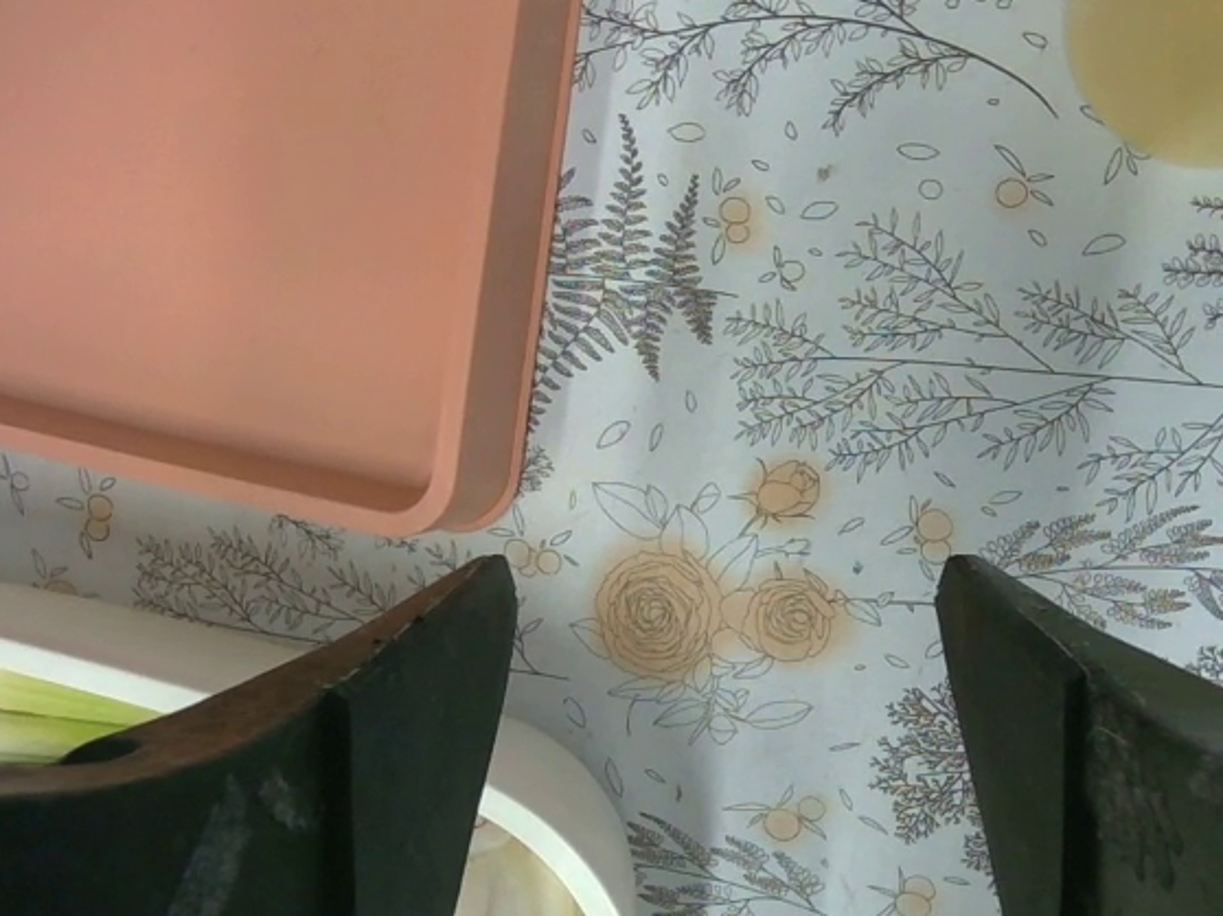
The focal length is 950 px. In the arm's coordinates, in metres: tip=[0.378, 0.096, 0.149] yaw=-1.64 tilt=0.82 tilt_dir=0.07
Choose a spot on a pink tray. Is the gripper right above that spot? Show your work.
Pink tray: pixel (176, 143)
Spot straight below the gripper: (801, 490)
Error right in the picture: about -0.187 m
Error up in the picture: about 0.106 m
Picture right, in the arm's axes = (cos(yaw), sin(yaw)) = (cos(-1.64), sin(-1.64)) = (-0.069, -0.998)
Picture up, in the arm's axes = (-sin(yaw), cos(yaw)) = (0.998, -0.069)
Move = error right * picture right + error up * picture up = -0.187 * (-0.069, -0.998) + 0.106 * (0.998, -0.069) = (0.119, 0.179) m
New position = tip + move = (0.378, 0.096) + (0.119, 0.179) = (0.497, 0.275) m
Distance to move = sqrt(0.119^2 + 0.179^2) = 0.215 m
Lined up (within 0.02 m)? 0.215 >= 0.02, so no
